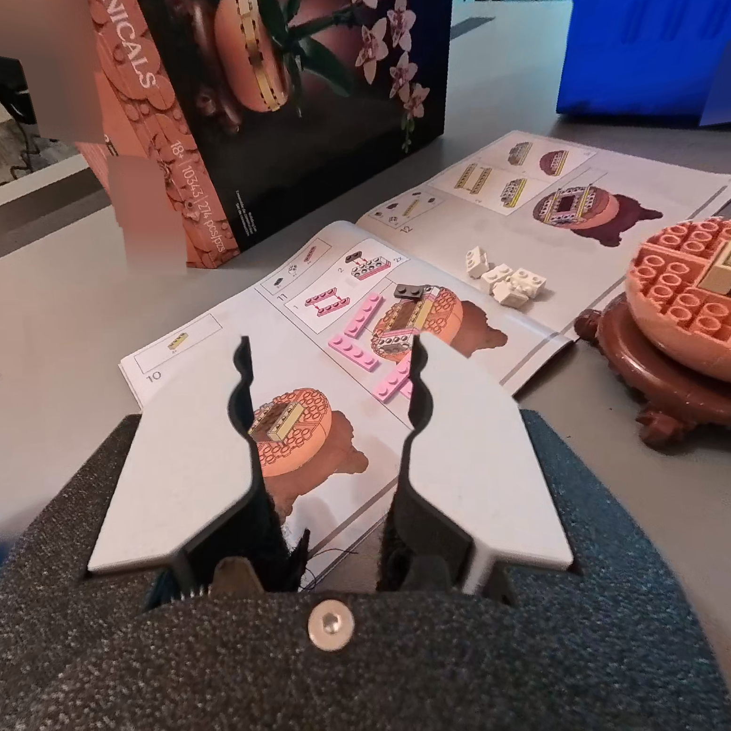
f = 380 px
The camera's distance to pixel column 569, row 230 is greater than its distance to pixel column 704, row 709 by 21.5 cm.
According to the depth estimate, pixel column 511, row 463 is 8.0 cm from the camera.
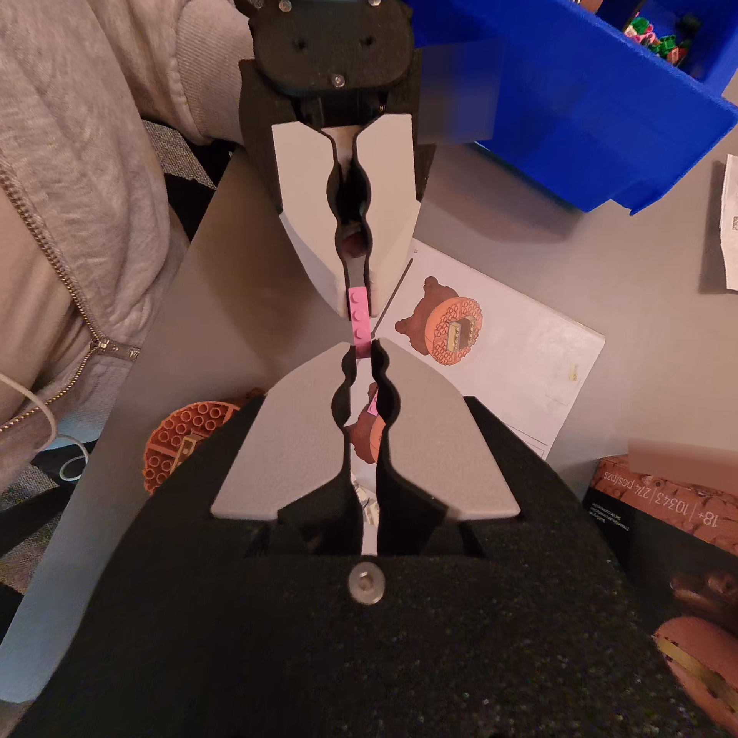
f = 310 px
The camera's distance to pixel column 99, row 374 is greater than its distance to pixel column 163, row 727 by 19.1 cm.
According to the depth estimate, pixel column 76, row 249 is 17.8 cm from the camera.
